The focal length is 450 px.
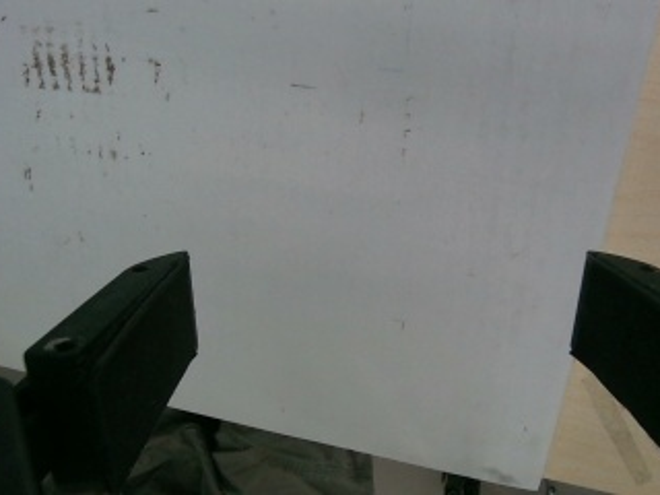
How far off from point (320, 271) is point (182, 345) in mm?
197

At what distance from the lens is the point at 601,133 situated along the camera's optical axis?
23.3 centimetres

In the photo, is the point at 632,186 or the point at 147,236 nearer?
the point at 632,186

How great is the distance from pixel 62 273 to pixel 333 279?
207 mm

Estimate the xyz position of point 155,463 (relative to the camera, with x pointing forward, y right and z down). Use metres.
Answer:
(0.507, -0.196, 0.243)

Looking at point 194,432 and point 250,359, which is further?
point 194,432

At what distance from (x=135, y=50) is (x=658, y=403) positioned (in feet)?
1.036

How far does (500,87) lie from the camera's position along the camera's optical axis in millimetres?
240

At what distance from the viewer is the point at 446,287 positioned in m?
0.271

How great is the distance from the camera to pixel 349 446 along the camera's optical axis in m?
0.311

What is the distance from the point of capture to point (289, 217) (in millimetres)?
285

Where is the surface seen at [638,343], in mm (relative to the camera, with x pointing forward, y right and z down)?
(79, 56, 17)

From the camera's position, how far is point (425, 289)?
27.4 centimetres

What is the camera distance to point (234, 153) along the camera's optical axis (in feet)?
0.933

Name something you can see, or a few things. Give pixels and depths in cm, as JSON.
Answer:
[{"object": "white sheet", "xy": [318, 186], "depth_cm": 27.6}]

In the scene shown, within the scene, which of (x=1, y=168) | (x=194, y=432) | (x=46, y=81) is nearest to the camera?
(x=46, y=81)

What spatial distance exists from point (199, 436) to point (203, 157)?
352 mm

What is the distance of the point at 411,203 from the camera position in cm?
26.5
